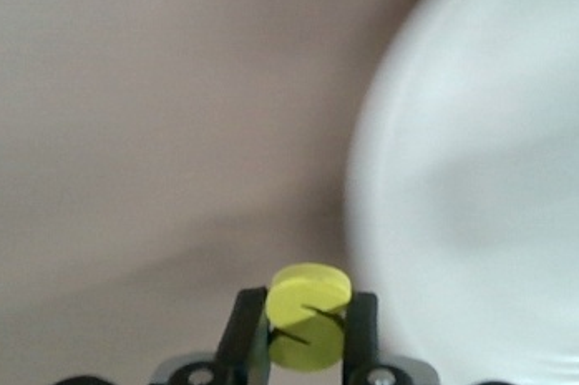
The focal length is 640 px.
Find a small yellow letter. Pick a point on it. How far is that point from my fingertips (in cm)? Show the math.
Where the fingertips would meet: at (310, 332), depth: about 16.4 cm
Small yellow letter: at (311, 314), depth: about 14.8 cm
Ahead = object depth - fingertip depth = 14.8 - 16.4 = -1.6 cm
Right of the fingertips: about 0.1 cm
Down from the fingertips: about -1.0 cm
Straight-line distance = sqrt(ahead^2 + right^2 + down^2) = sqrt((-1.6)^2 + 0.1^2 + (-1.0)^2) = 1.9 cm
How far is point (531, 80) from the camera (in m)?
0.211
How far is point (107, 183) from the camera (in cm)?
20.7
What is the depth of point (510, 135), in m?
0.214
